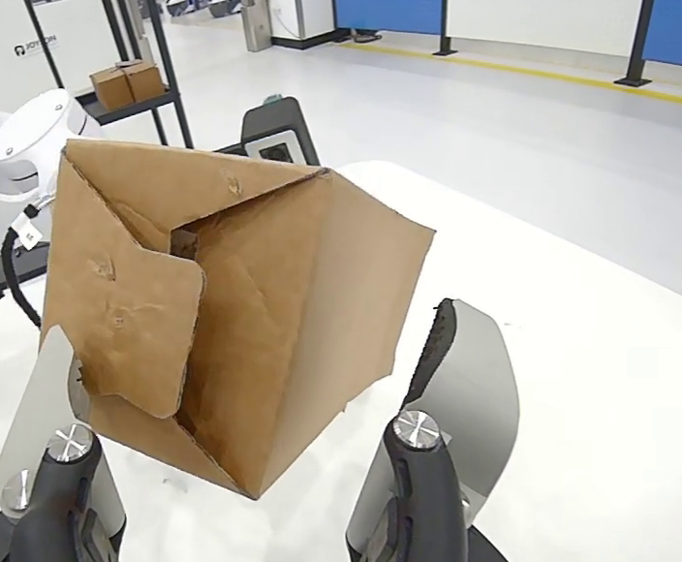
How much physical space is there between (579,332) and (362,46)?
11.896 feet

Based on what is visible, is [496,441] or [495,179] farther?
[495,179]

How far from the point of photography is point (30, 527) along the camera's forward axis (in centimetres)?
6.4

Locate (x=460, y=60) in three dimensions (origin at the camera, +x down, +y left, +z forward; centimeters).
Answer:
(-136.7, -71.3, 302.6)

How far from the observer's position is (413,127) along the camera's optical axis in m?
2.314

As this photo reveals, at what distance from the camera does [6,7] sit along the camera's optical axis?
2.404 m

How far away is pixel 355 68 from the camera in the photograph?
315.0cm

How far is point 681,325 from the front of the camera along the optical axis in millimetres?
399

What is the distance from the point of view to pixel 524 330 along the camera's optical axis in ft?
1.352

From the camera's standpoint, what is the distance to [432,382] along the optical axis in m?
0.094

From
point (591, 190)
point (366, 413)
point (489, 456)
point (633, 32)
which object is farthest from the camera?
point (633, 32)

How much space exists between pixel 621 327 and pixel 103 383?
40.9 centimetres

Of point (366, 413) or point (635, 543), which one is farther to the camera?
point (366, 413)

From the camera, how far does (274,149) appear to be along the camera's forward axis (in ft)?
0.862

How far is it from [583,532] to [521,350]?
149mm

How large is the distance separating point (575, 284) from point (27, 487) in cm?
46.5

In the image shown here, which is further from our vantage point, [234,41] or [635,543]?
[234,41]

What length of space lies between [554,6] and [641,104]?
2.285 feet

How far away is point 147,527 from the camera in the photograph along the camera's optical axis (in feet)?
0.957

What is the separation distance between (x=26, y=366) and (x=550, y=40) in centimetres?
287.5

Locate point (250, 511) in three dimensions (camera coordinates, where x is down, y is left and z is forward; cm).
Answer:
(15.3, 6.2, 29.8)

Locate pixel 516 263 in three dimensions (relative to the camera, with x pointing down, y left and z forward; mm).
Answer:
(-20, -171, 491)

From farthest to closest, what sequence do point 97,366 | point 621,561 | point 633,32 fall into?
point 633,32
point 621,561
point 97,366
